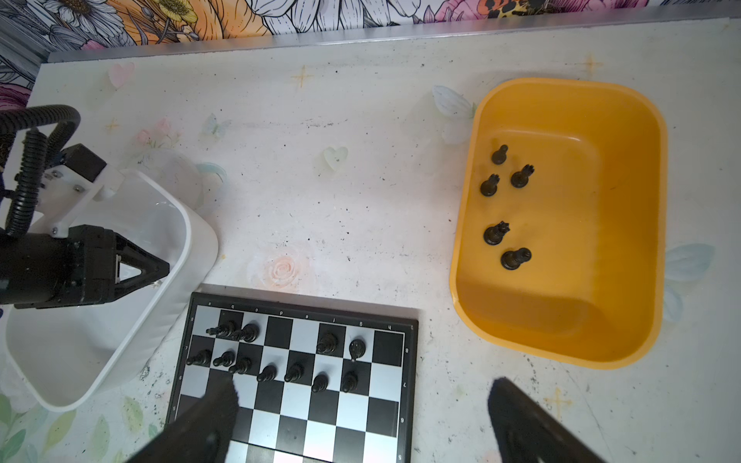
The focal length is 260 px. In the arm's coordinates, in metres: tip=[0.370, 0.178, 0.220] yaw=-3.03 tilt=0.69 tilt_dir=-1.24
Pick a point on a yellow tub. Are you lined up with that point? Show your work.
Yellow tub: at (562, 86)
Where the gripper would land if lowered vertically: (391, 332)
Gap right in the picture ≈ 0.176 m
Gap up in the picture ≈ 0.225 m
Picture right, in the arm's axes = (cos(yaw), sin(yaw)) = (cos(-3.03), sin(-3.03)) = (-0.994, -0.111)
Picture up, in the arm's axes = (-sin(yaw), cos(yaw)) = (0.111, -0.994)
Move = gap right × picture right + gap up × picture up = 0.176 × (-0.994, -0.111) + 0.225 × (0.111, -0.994) = (-0.150, -0.243) m
New position = tip + move = (0.370, 0.178) + (-0.150, -0.243) = (0.220, -0.065) m
Distance to move = √((-0.150)² + (-0.243)²) = 0.286 m
Lined up (within 0.02 m)? 0.286 ≥ 0.02, so no
